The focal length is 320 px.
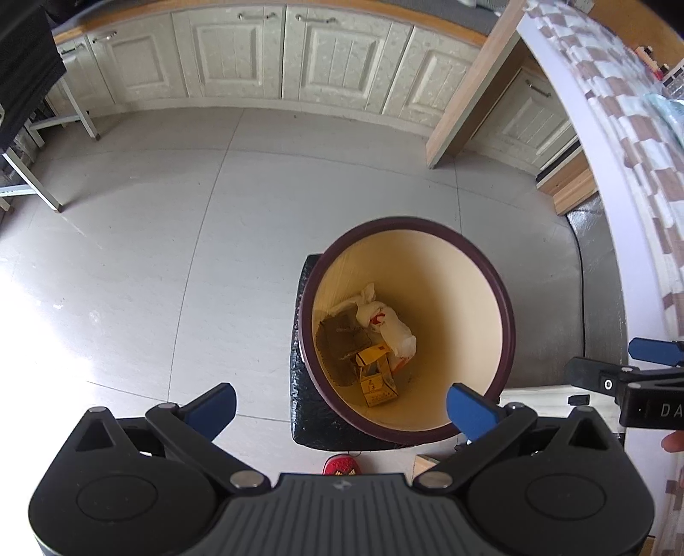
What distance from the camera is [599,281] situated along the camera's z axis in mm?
898

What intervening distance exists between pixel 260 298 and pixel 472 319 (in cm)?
55.6

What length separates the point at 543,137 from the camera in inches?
33.74

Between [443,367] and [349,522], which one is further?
[443,367]

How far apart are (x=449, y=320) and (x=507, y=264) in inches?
25.84

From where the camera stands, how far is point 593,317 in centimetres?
91.3

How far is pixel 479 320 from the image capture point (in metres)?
0.386

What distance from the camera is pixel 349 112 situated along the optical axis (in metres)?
0.946

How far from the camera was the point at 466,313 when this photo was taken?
0.413 m

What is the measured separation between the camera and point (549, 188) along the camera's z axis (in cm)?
103.5

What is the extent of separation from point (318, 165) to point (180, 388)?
2.484 ft

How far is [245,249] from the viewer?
0.826m

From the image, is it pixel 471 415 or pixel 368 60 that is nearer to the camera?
pixel 471 415

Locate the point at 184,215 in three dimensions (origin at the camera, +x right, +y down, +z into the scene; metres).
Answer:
(-0.456, -0.282, 0.820)

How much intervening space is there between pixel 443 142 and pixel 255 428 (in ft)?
3.226

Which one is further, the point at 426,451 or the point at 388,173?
the point at 388,173

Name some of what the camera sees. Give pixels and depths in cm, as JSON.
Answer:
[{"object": "white plastic bag", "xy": [393, 329], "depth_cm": 49.7}, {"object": "round trash bin", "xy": [479, 274], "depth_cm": 36.0}, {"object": "black mat", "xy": [308, 411], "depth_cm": 52.4}, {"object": "red slipper", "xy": [342, 464], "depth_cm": 71.4}, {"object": "yellow carton", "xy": [376, 381], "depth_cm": 50.5}]

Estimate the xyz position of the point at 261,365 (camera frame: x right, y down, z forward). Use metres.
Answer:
(-0.196, 0.130, 0.766)
